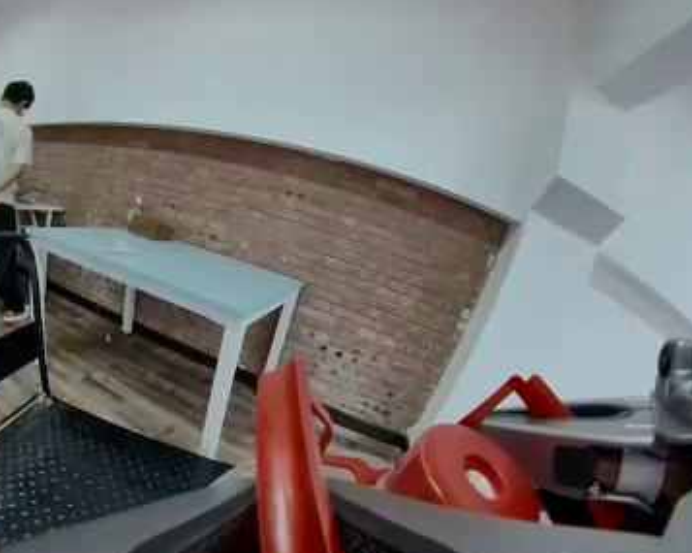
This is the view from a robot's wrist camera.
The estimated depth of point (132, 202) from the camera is five feet.
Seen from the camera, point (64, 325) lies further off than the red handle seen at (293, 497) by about four feet.
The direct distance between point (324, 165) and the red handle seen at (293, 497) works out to five feet.
